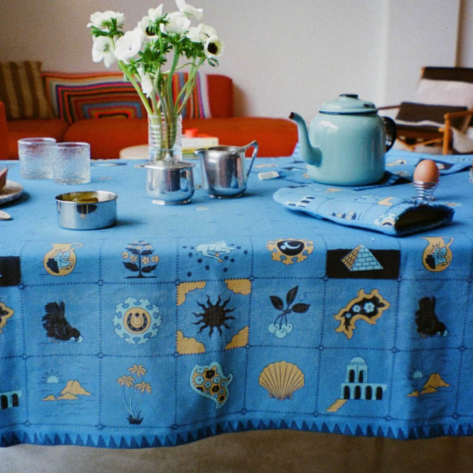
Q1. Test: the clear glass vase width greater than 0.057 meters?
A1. Yep.

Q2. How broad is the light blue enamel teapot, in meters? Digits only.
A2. 0.19

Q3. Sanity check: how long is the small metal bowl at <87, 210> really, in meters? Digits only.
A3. 0.10

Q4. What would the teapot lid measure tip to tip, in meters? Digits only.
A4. 0.11

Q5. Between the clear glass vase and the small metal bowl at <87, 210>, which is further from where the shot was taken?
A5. clear glass vase

